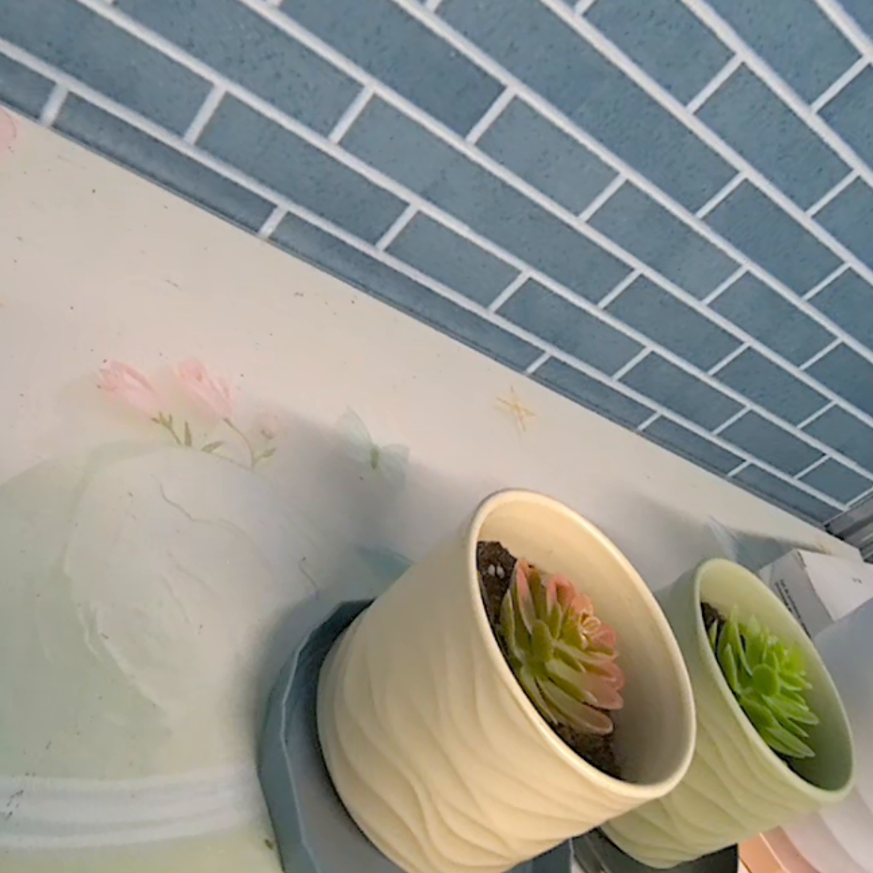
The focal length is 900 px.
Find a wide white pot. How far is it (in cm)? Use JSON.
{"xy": [464, 788], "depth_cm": 28.0}
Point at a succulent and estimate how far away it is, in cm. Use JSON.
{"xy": [562, 649], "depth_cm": 30.4}
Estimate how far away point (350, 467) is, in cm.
43.9
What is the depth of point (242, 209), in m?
0.518
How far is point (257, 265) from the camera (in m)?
0.481
